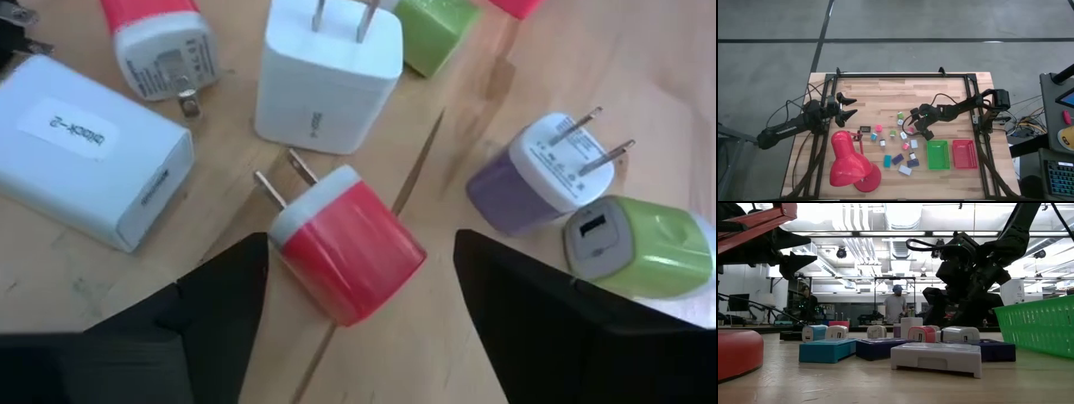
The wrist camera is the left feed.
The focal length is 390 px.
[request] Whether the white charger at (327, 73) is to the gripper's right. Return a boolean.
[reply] false
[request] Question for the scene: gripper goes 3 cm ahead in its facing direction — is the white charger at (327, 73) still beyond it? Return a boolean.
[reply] false
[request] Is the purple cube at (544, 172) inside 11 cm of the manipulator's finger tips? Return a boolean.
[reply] true
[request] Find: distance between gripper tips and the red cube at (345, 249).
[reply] 1 cm
